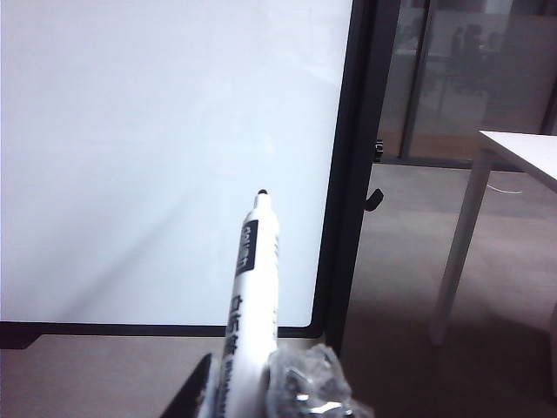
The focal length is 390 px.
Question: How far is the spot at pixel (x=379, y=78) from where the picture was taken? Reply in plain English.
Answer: About 0.35 m.

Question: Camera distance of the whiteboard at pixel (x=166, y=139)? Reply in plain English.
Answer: The camera is 0.38 m from the whiteboard at pixel (x=166, y=139).

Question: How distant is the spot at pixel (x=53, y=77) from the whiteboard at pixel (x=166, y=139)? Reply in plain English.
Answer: Straight line: 0.11 m.

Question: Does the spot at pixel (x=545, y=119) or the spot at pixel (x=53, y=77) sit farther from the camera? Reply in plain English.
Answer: Farther: the spot at pixel (x=545, y=119)

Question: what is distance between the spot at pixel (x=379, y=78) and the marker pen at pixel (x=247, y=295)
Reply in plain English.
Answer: I get 0.29 m.

